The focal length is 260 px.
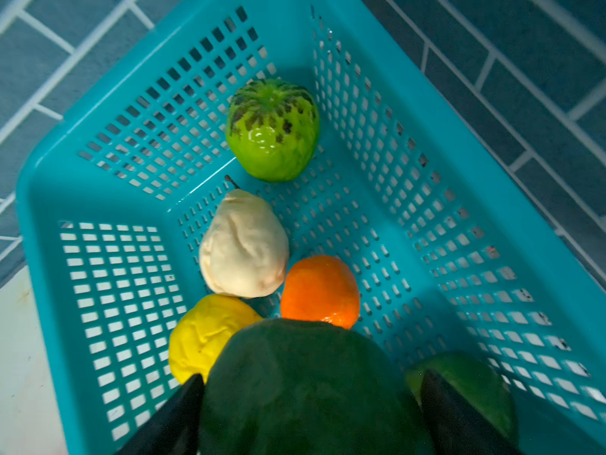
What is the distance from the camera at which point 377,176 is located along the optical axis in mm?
198

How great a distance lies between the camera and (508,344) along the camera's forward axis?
0.452 ft

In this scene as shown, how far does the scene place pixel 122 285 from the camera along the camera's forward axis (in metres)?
0.216

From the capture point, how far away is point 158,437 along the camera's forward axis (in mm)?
65

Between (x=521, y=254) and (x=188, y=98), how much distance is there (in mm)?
238

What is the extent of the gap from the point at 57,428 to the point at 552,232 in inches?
18.49

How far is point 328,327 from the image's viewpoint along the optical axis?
0.082 metres

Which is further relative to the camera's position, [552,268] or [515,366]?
[515,366]

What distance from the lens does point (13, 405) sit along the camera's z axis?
31.1 cm

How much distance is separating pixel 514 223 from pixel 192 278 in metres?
0.259

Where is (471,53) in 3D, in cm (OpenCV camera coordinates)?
(12.6, -12.1, 19.2)

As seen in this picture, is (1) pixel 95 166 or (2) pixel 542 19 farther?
(1) pixel 95 166

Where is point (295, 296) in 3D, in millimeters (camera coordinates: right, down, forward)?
(-5, 45, 174)

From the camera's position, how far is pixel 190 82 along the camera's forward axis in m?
0.205

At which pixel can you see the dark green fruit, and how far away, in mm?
(294, 397), 65 mm

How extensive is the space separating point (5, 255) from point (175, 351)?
0.356 m

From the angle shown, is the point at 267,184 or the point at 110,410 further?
the point at 267,184

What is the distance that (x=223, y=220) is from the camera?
7.36 inches
